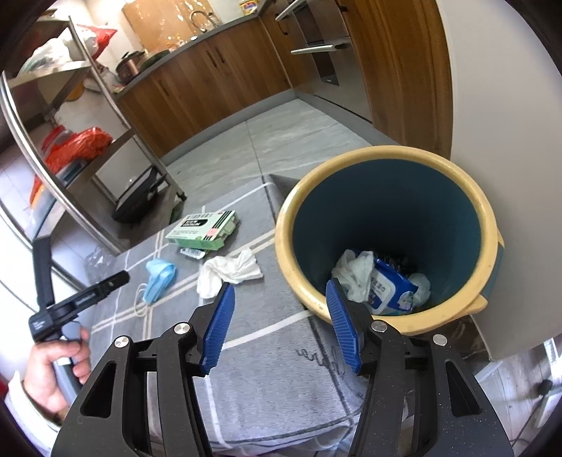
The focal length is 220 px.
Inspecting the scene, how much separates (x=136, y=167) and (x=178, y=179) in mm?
343

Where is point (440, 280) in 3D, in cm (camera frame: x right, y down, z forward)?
(27.0, 8.1, 29.0)

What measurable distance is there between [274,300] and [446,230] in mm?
265

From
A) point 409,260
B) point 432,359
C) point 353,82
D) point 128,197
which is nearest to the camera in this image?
point 432,359

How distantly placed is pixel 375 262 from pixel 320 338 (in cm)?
20.3

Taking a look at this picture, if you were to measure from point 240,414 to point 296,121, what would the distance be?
1265 millimetres

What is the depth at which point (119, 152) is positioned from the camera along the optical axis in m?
1.026

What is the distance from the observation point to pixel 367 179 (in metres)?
0.306

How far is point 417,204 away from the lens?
0.958 ft

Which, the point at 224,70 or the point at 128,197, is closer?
the point at 128,197

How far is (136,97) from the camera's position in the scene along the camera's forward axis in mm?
1107

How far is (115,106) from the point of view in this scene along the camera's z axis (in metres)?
0.596

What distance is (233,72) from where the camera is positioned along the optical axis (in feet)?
3.938

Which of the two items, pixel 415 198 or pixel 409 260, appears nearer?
pixel 415 198

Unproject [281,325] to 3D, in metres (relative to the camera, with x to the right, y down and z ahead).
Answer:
(0.000, 0.095, 0.209)

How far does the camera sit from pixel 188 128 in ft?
4.658

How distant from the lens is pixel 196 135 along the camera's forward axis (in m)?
1.471
